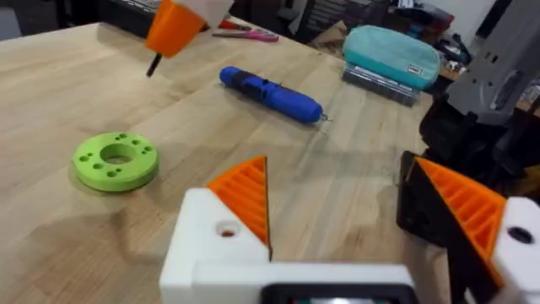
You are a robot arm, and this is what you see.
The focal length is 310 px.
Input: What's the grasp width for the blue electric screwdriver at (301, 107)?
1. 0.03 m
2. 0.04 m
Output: 2.
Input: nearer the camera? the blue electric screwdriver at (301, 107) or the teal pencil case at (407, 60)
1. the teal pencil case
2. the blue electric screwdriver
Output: 2.
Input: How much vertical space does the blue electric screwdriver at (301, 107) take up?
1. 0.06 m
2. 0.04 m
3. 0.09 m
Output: 2.
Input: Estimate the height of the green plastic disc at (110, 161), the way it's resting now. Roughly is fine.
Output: 0.02 m
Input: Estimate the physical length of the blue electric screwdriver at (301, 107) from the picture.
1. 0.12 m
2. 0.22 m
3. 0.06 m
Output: 2.
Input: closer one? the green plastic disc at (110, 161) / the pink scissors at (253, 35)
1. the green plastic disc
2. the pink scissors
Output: 1.
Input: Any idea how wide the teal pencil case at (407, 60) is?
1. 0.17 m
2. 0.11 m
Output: 2.
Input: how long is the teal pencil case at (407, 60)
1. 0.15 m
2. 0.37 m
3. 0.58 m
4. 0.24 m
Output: 4.
